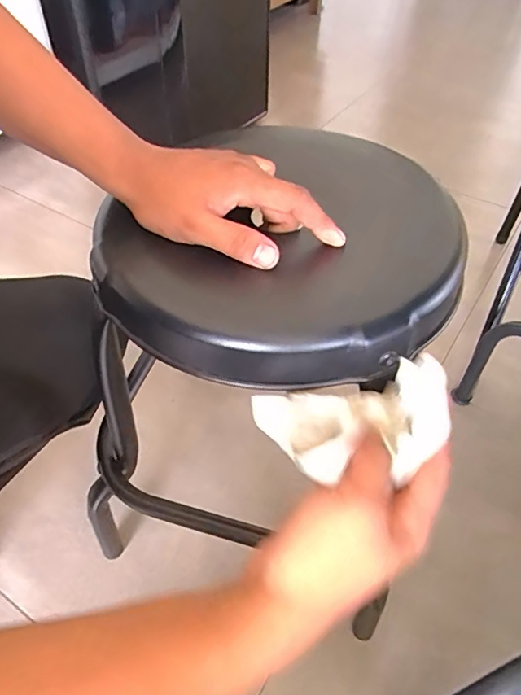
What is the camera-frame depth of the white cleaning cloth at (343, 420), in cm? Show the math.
Edges: (255, 425), (447, 376)
Physical span across the view ≈ 12.1 cm
Apparent span = √((447 − 255)² + (425 − 376)²) = 198 px
Focal length ≈ 510 px
Depth = focal length × physical span ÷ apparent span = 510 × 12.1 ÷ 198 = 31.2 cm
